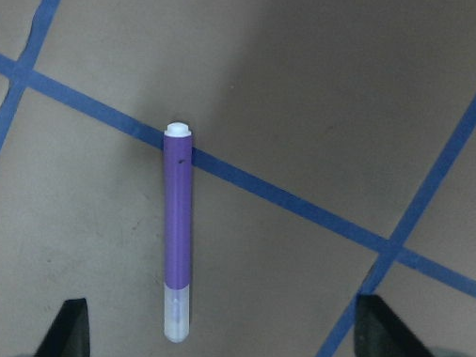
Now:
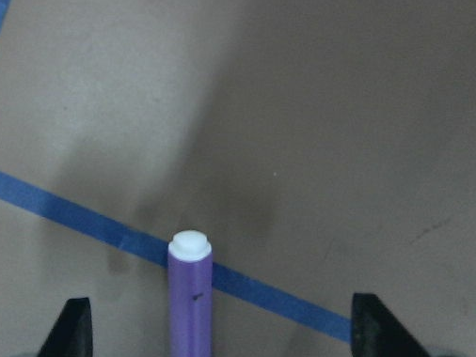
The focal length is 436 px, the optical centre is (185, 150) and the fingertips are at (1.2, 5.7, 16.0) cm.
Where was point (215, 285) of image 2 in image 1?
[195, 162]
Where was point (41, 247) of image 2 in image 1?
[82, 134]
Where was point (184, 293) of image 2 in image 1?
[174, 159]
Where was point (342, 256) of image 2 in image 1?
[274, 143]
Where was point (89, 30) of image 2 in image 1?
out of view
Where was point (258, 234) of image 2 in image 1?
[222, 128]
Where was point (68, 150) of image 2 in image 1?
[103, 68]
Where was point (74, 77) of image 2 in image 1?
[108, 21]
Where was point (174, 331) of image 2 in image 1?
[167, 189]
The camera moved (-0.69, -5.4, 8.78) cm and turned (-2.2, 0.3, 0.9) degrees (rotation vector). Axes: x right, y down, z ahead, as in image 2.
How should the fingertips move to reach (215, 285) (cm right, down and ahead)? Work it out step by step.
Match in image 1: (195, 162)
Lens distortion: small
Corrected for the turn = (195, 162) rotated by (2.2, -0.3, -0.9) degrees = (193, 145)
Disparity in y = 145 − 285 = -140 px
Pixels from centre = 145 − 150 = -5 px
Depth = (focal length × move down − pixels from centre × move ahead) ÷ disparity = (436 × (-5.4) − (-5) × 8.78) ÷ (-140) = (-2354.4 − (-43.9)) ÷ (-140) = -2310.5 ÷ (-140) = 16.5 cm
Right of the camera = (x − centre x) × depth ÷ focal length = (215 − 185) × 16.5 ÷ 436 = 1.1 cm
Down from the camera = (y − centre y) × depth ÷ focal length = (285 − 150) × 16.5 ÷ 436 = 5.1 cm
Offset = (right, down, depth) − fingertips = (1.1, 5.1, 16.5) − (1.2, 5.7, 16.0) = (-0.1, -0.6, 0.5) cm
Between the fingers? maybe
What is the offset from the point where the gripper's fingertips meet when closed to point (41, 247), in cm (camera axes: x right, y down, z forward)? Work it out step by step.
Match in image 1: (82, 134)
Lens distortion: small
Corrected for the turn = (82, 134) rotated by (2.2, -0.3, -0.9) degrees = (79, 119)
Disparity in y = 119 − 247 = -128 px
Pixels from centre = 119 − 150 = -31 px
Depth = (focal length × move down − pixels from centre × move ahead) ÷ disparity = (436 × (-5.4) − (-31) × 8.78) ÷ (-128) = (-2354.4 − (-272.18)) ÷ (-128) = -2082.22 ÷ (-128) = 16.3 cm
Right of the camera = (x − centre x) × depth ÷ focal length = (41 − 185) × 16.3 ÷ 436 = -5.4 cm
Down from the camera = (y − centre y) × depth ÷ focal length = (247 − 150) × 16.3 ÷ 436 = 3.6 cm
Offset = (right, down, depth) − fingertips = (-5.4, 3.6, 16.3) − (1.2, 5.7, 16.0) = (-6.6, -2.1, 0.3) cm
Between the fingers? no
